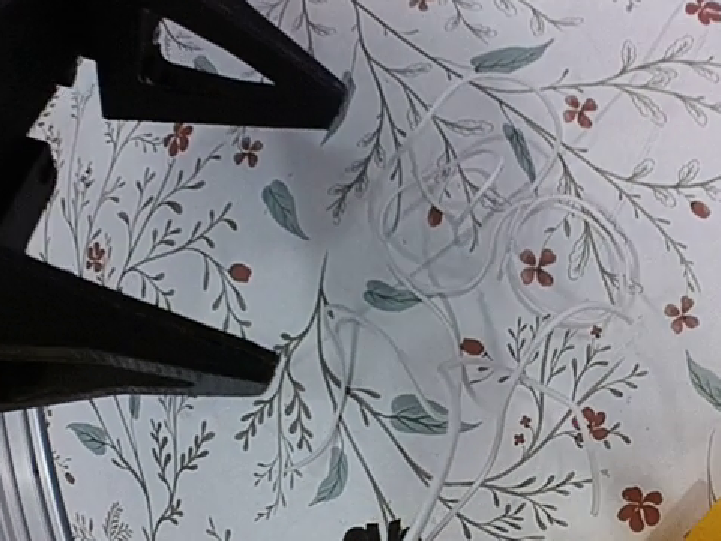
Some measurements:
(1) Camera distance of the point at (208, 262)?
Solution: Maybe 8.6 inches.
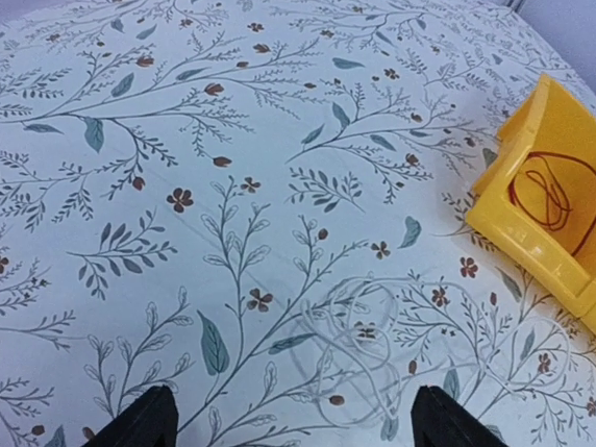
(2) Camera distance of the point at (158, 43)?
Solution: Maybe 11.1 inches.
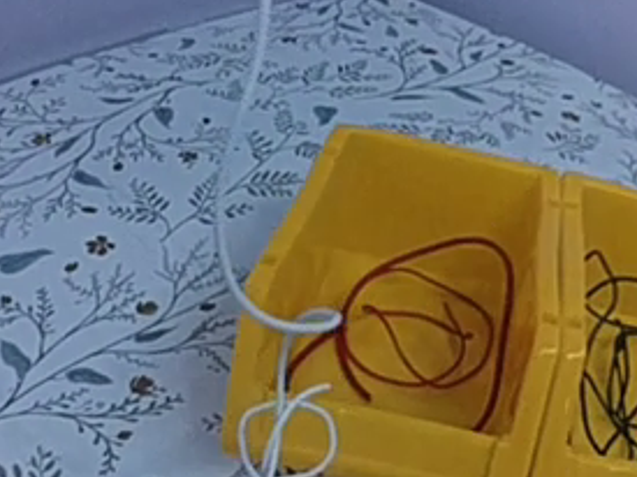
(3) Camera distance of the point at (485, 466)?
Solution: Maybe 11.3 inches.
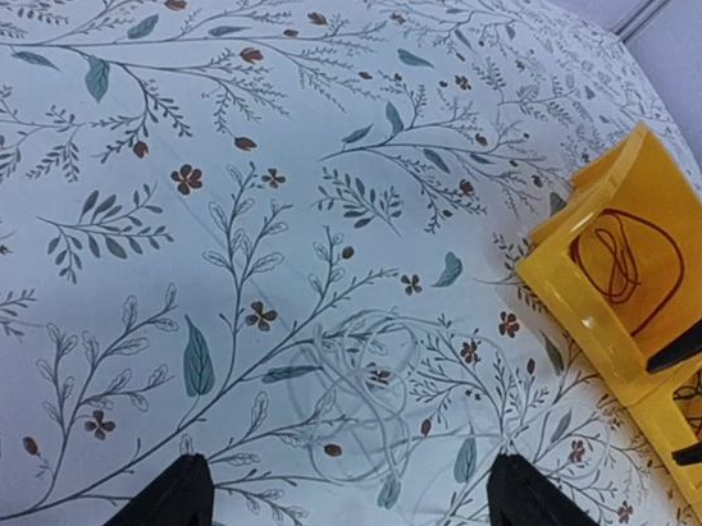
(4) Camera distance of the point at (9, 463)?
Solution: Maybe 5.0 inches.
